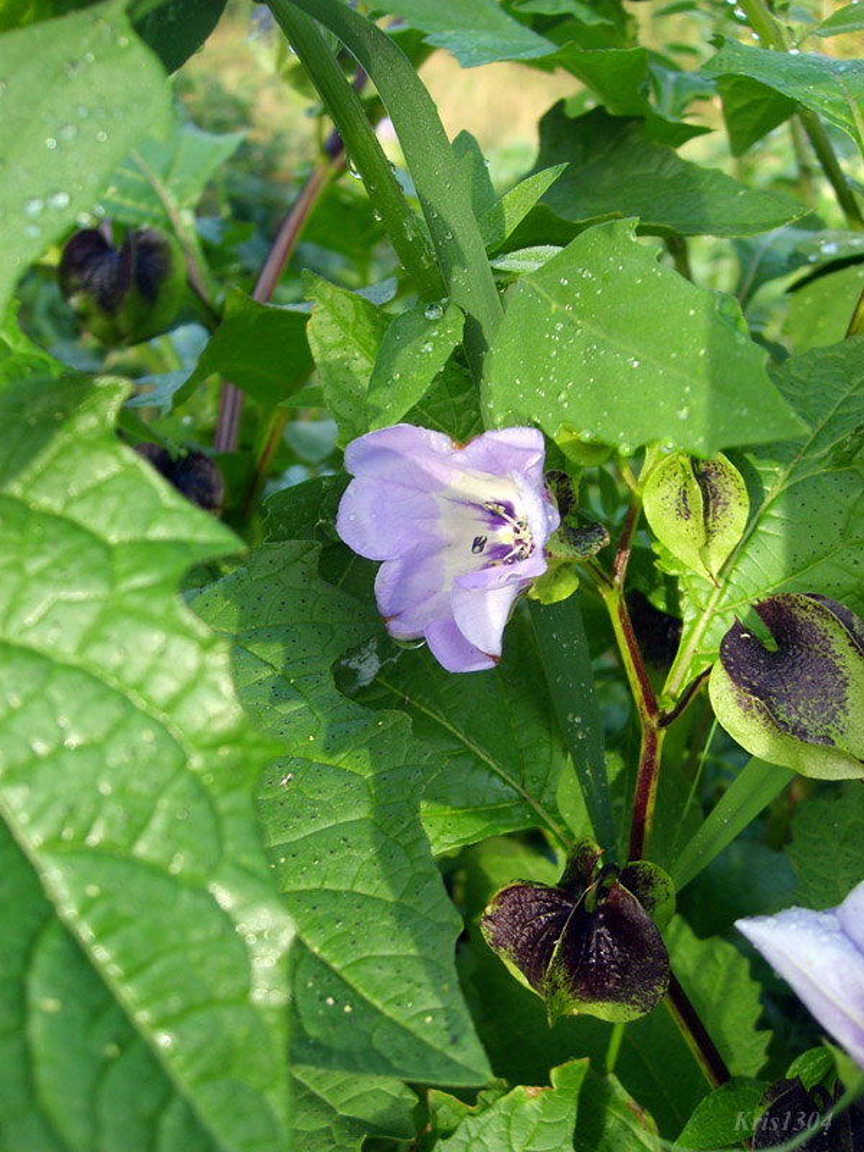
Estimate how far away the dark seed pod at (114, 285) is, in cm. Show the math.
Opposite edges: (58, 281), (186, 281)
Actual size ~ 3.3 cm
Apparent size = 186 - 58 = 128 px
Focal length ~ 1160 px
Depth = focal length * actual size / apparent size = 1160 * 3.3 / 128 = 29.9 cm
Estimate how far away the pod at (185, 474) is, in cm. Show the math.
Opposite edges: (145, 443), (218, 513)
Actual size ~ 3.8 cm
Apparent size = sqrt((218 - 145)**2 + (513 - 443)**2) = 101 px
Depth = focal length * actual size / apparent size = 1160 * 3.8 / 101 = 43.6 cm
